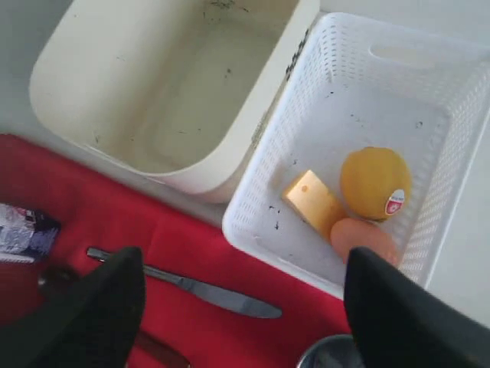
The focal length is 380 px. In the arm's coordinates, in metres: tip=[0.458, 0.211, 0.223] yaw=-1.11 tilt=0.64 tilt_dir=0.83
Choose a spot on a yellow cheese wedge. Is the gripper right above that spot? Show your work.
Yellow cheese wedge: at (308, 195)
Spot straight below the gripper: (297, 264)
Gap right in the picture ~ 0.007 m
Gap up in the picture ~ 0.058 m
Picture right, in the arm's axes = (cos(yaw), sin(yaw)) = (cos(-1.11), sin(-1.11)) = (0.445, -0.896)
Picture up, in the arm's axes = (-sin(yaw), cos(yaw)) = (0.896, 0.445)
Move = gap right * picture right + gap up * picture up = 0.007 * (0.445, -0.896) + 0.058 * (0.896, 0.445) = (0.055, 0.020) m
Goal = tip + move = (0.458, 0.211) + (0.055, 0.020) = (0.513, 0.231) m
Distance to move = sqrt(0.055**2 + 0.020**2) = 0.059 m
Lined up (within 0.02 m)? 0.059 >= 0.02, so no
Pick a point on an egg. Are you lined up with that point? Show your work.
Egg: at (351, 233)
Spot straight below the gripper: (297, 264)
Gap right in the picture ~ 0.042 m
Gap up in the picture ~ 0.026 m
Picture right, in the arm's axes = (cos(yaw), sin(yaw)) = (cos(-1.11), sin(-1.11)) = (0.445, -0.896)
Picture up, in the arm's axes = (-sin(yaw), cos(yaw)) = (0.896, 0.445)
Move = gap right * picture right + gap up * picture up = 0.042 * (0.445, -0.896) + 0.026 * (0.896, 0.445) = (0.042, -0.026) m
Goal = tip + move = (0.458, 0.211) + (0.042, -0.026) = (0.500, 0.185) m
Distance to move = sqrt(0.042**2 + (-0.026)**2) = 0.049 m
Lined up (within 0.02 m)? 0.049 >= 0.02, so no
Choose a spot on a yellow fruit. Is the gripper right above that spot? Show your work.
Yellow fruit: at (375, 175)
Spot straight below the gripper: (297, 264)
Gap right in the picture ~ 0.062 m
Gap up in the picture ~ 0.071 m
Picture right, in the arm's axes = (cos(yaw), sin(yaw)) = (cos(-1.11), sin(-1.11)) = (0.445, -0.896)
Picture up, in the arm's axes = (-sin(yaw), cos(yaw)) = (0.896, 0.445)
Move = gap right * picture right + gap up * picture up = 0.062 * (0.445, -0.896) + 0.071 * (0.896, 0.445) = (0.091, -0.024) m
Goal = tip + move = (0.458, 0.211) + (0.091, -0.024) = (0.549, 0.187) m
Distance to move = sqrt(0.091**2 + (-0.024)**2) = 0.094 m
Lined up (within 0.02 m)? 0.094 >= 0.02, so no
